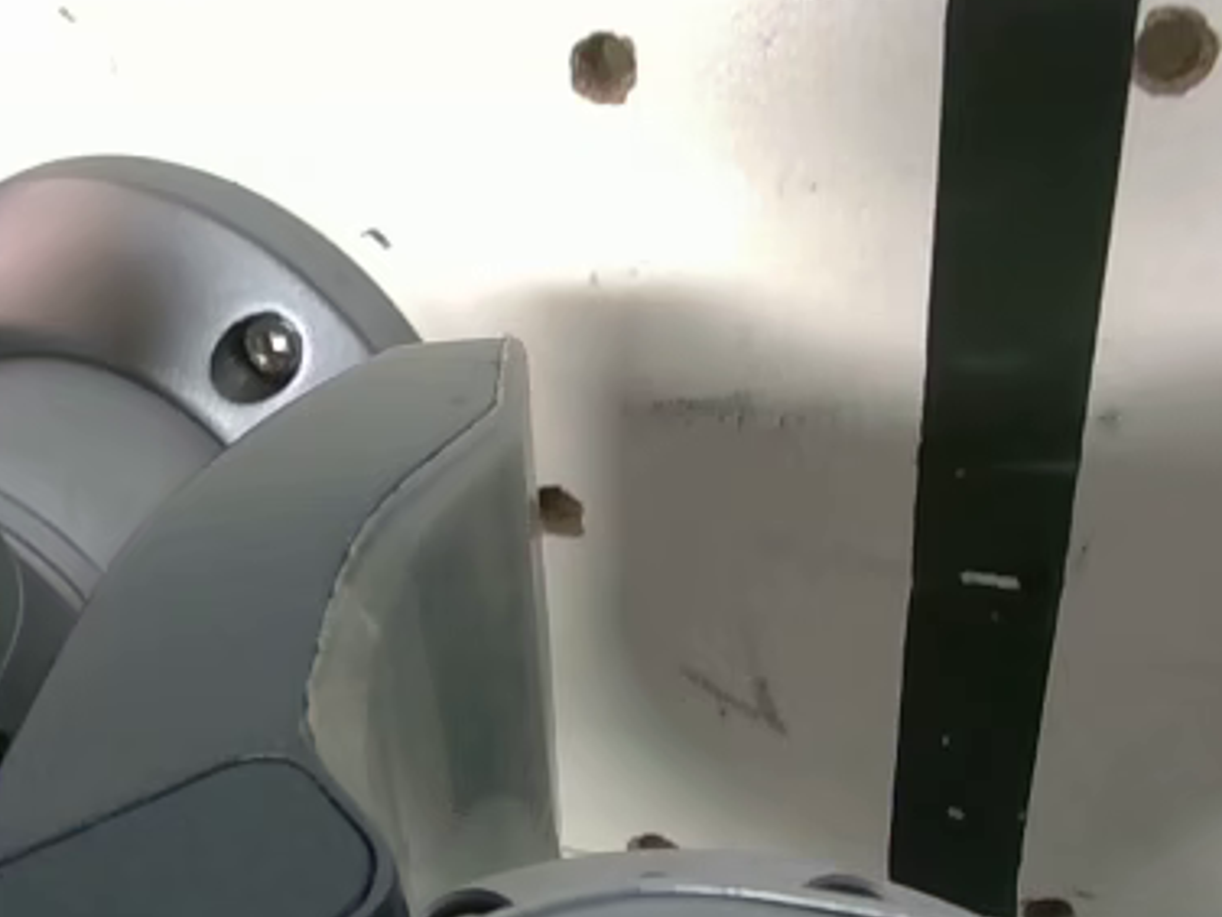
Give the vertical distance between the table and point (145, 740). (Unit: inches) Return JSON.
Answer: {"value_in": 4.3}
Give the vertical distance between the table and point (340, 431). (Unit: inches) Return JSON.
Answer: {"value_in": 3.0}
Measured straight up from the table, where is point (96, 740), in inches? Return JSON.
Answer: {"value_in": 4.3}
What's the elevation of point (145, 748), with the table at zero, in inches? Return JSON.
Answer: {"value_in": 4.3}
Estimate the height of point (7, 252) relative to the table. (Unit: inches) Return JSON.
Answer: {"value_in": 0.7}
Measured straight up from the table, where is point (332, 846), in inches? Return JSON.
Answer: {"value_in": 4.5}
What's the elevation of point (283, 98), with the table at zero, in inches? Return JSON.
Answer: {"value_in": 0.0}
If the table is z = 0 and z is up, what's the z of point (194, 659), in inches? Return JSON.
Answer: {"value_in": 4.0}
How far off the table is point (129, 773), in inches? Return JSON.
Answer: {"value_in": 4.4}
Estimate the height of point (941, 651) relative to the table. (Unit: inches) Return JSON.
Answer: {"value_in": 0.0}
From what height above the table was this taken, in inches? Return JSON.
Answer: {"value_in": 6.2}
